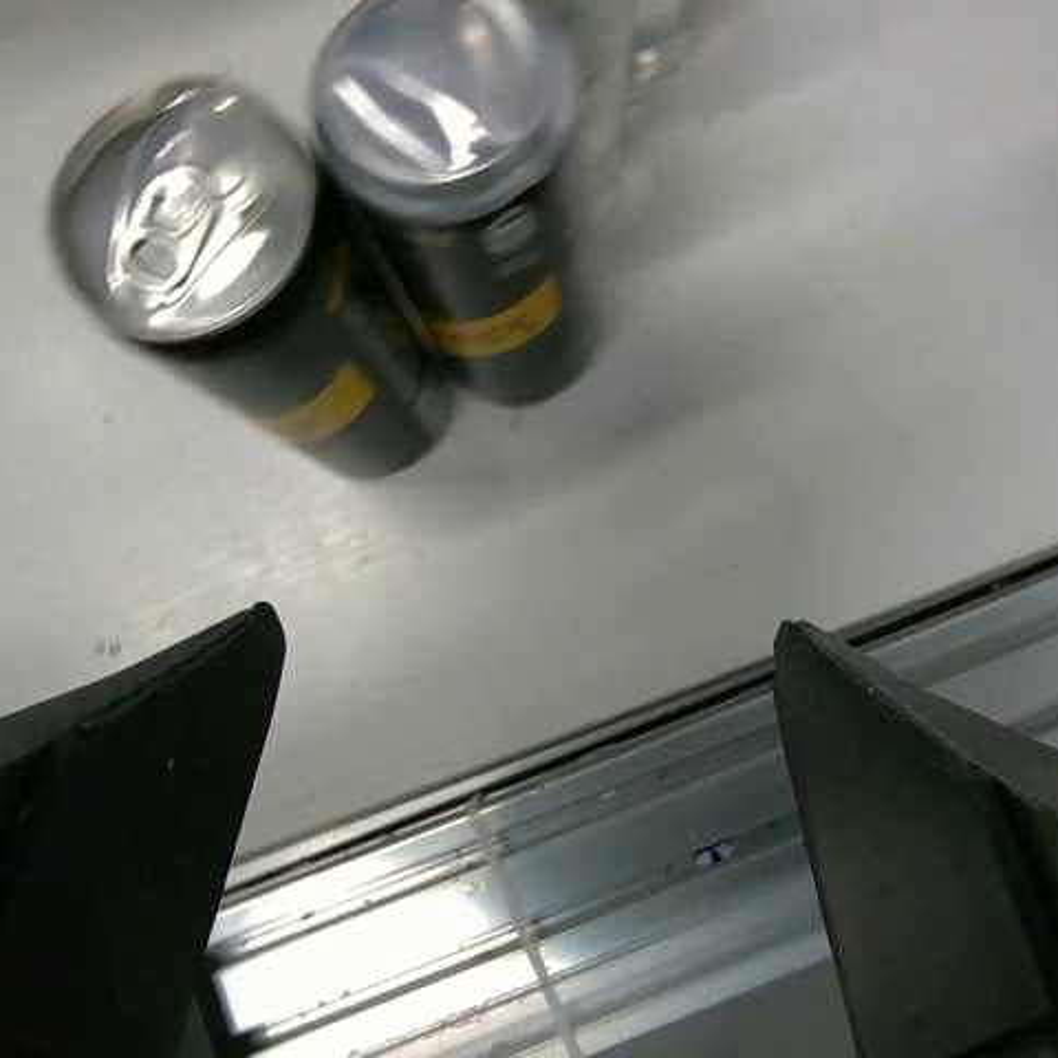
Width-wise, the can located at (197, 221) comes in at two inches.
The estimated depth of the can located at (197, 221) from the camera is seven inches.
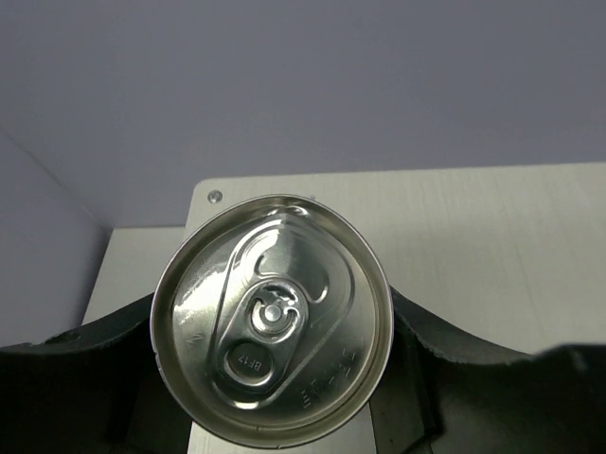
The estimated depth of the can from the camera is three inches.
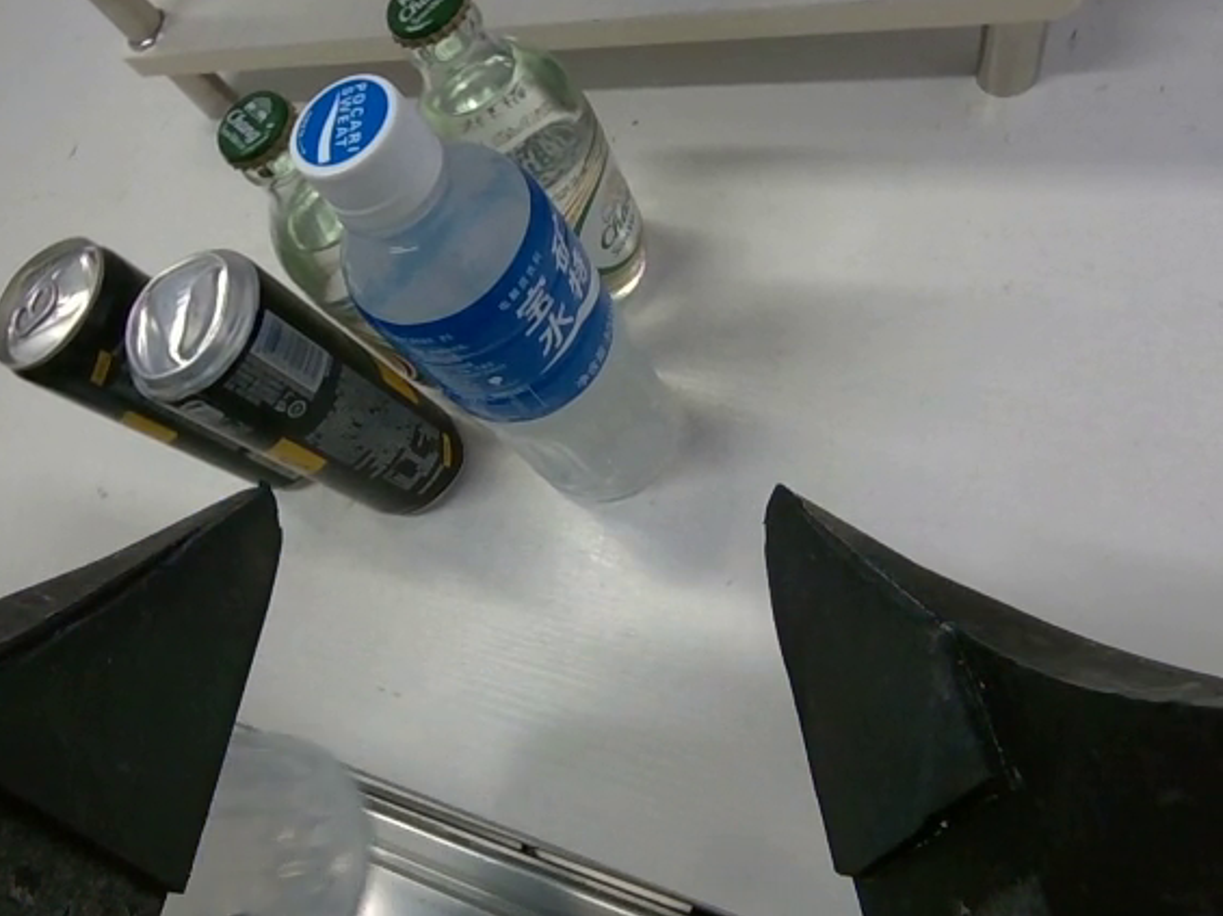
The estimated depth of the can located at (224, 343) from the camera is ten inches.
